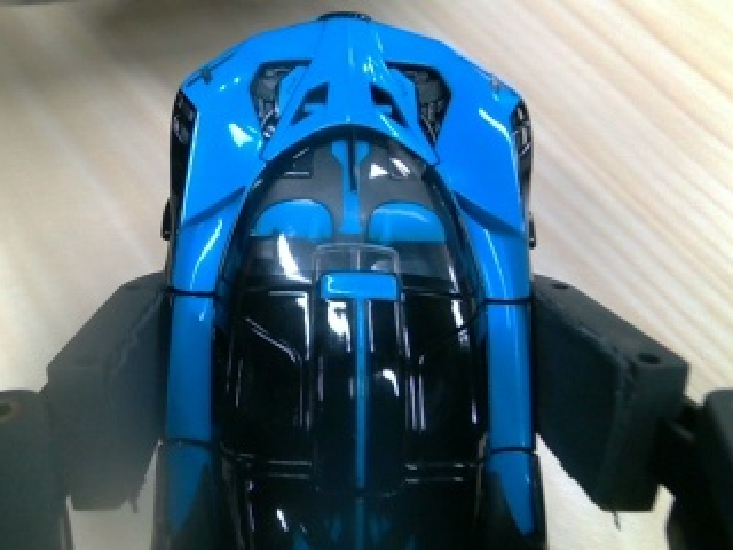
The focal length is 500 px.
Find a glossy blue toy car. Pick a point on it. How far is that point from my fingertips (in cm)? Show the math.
Where the fingertips would meet: pixel (334, 303), depth ≈ 11.2 cm
Glossy blue toy car: pixel (347, 434), depth ≈ 6.6 cm
Forward = object depth - fingertip depth = 6.6 - 11.2 = -4.6 cm
Right of the fingertips ≈ -0.2 cm
Down from the fingertips ≈ 1.5 cm
Straight-line distance = √(forward² + right² + down²) = √((-4.6)² + (-0.2)² + 1.5²) = 4.8 cm
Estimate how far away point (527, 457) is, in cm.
7.5
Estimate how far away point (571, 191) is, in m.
0.156
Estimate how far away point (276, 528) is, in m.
0.069
